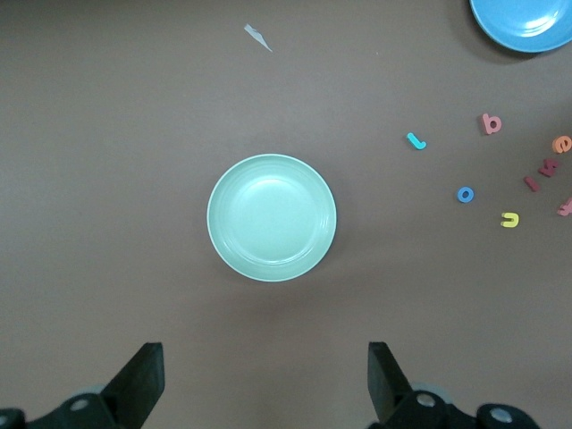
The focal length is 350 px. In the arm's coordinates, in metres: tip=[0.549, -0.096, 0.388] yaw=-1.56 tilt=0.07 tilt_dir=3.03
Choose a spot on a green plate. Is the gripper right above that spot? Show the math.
Green plate: pixel (272, 218)
Where the gripper would land: (284, 219)
Gap right in the image ≈ -0.020 m
Gap up in the image ≈ 0.001 m
Image right, in the arm's axes = (cos(yaw), sin(yaw)) = (cos(-1.56), sin(-1.56)) = (0.011, -1.000)
Image up, in the arm's axes = (-sin(yaw), cos(yaw)) = (1.000, 0.011)
Move = gap right · image right + gap up · image up = -0.020 · (0.011, -1.000) + 0.001 · (1.000, 0.011) = (0.001, 0.020) m
Goal = tip + move = (0.549, -0.096) + (0.001, 0.020) = (0.550, -0.076) m
Distance to move = √(0.001² + 0.020²) = 0.02002 m
Lined up (within 0.02 m)? 0.02002 ≥ 0.02, so no
